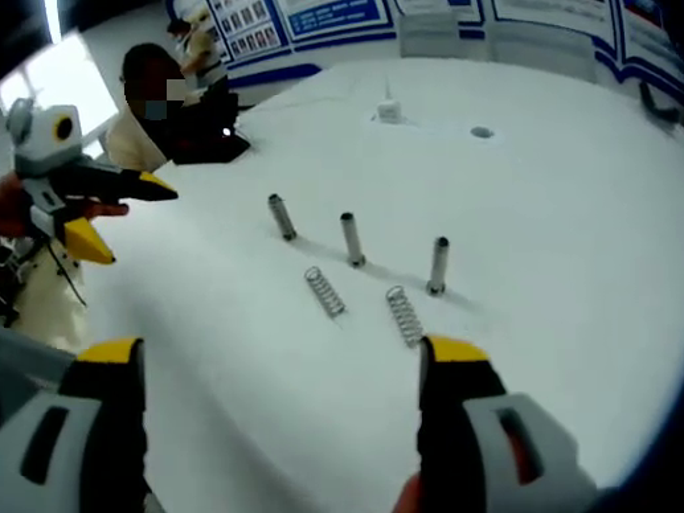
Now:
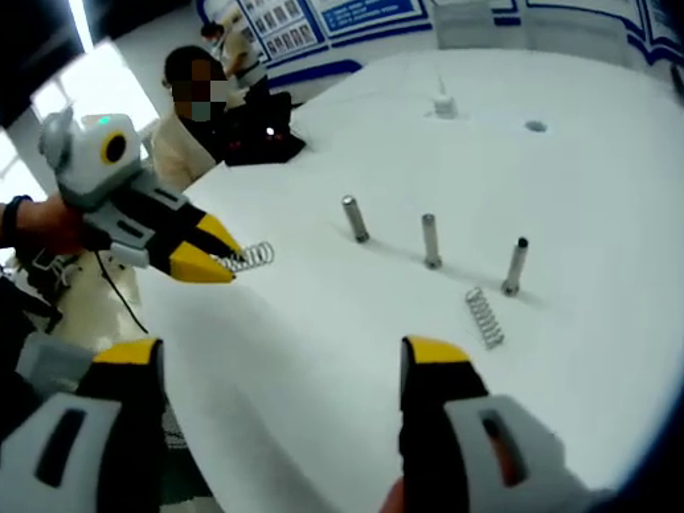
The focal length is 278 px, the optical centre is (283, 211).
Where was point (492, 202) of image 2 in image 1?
[425, 205]
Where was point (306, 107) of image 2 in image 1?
[256, 109]
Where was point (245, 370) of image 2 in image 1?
[173, 361]
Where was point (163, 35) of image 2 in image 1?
[131, 29]
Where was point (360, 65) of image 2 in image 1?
[319, 69]
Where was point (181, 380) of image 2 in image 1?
hidden
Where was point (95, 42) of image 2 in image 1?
[64, 33]
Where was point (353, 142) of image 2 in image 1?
[295, 143]
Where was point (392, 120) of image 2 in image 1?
[336, 124]
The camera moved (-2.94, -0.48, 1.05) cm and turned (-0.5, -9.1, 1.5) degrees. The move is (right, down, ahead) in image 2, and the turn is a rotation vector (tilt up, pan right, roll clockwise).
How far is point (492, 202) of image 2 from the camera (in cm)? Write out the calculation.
In image 1: (425, 205)
Lens distortion: too large to triangulate
Depth ≈ 23.9 cm
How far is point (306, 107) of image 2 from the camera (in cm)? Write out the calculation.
In image 1: (256, 109)
Lens distortion: small
Without the rotation = (256, 109) rotated by (0.5, 9.1, -1.5) degrees = (298, 107)
Shift in x = 298 − 306 = -8 px, too small to triangulate
Depth ≈ 80.5 cm
